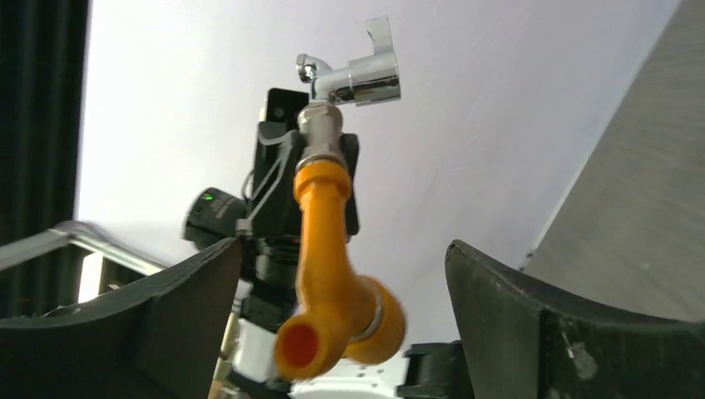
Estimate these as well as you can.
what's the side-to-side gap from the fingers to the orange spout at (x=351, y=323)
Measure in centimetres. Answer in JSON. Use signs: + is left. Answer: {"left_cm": -0.4}
